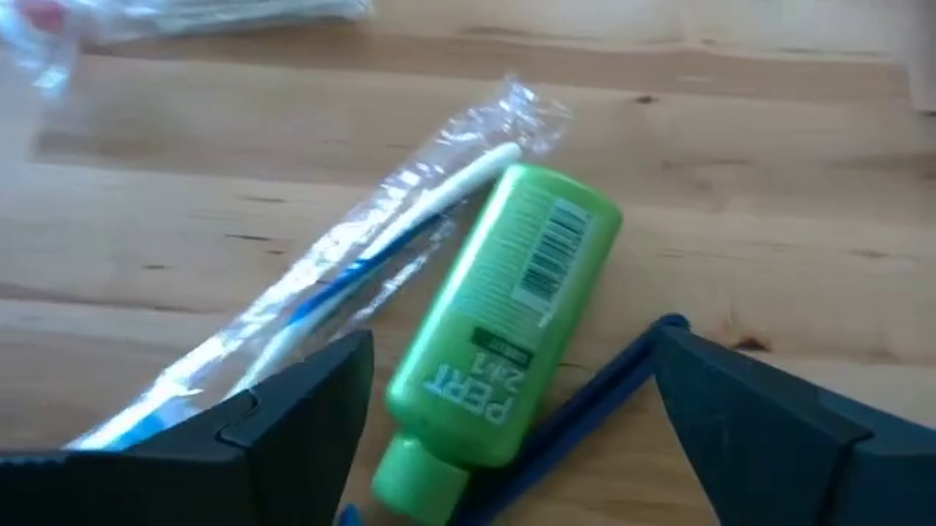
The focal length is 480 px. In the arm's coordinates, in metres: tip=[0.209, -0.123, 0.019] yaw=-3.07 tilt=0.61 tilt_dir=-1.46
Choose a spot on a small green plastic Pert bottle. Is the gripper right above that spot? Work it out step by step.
Small green plastic Pert bottle: pixel (473, 377)
Going straight down, the gripper lands at: (520, 348)
Offset right in the picture ≈ -0.012 m
Offset up in the picture ≈ -0.008 m
Picture right, in the arm's axes = (cos(yaw), sin(yaw)) = (cos(-3.07), sin(-3.07)) = (-0.997, -0.072)
Picture up, in the arm's axes = (-sin(yaw), cos(yaw)) = (0.072, -0.997)
Move = offset right * picture right + offset up * picture up = -0.012 * (-0.997, -0.072) + (-0.008) * (0.072, -0.997) = (0.011, 0.009) m
Goal = tip + move = (0.209, -0.123) + (0.011, 0.009) = (0.220, -0.114) m
Distance to move = sqrt(0.011^2 + 0.009^2) = 0.014 m
Lined up (within 0.02 m)? 0.014 < 0.02, so yes
